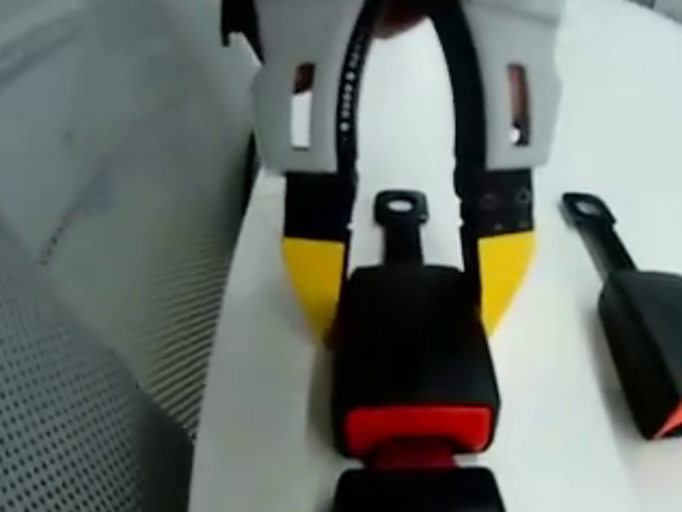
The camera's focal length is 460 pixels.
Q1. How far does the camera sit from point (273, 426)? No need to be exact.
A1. It's 6 inches away.

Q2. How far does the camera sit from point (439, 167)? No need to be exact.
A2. It's 11 inches away.

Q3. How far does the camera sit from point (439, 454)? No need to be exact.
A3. It's 5 inches away.

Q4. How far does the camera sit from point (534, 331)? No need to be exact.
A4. It's 7 inches away.

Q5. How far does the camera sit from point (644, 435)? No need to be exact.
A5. It's 5 inches away.

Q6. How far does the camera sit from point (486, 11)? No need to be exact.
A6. It's 5 inches away.

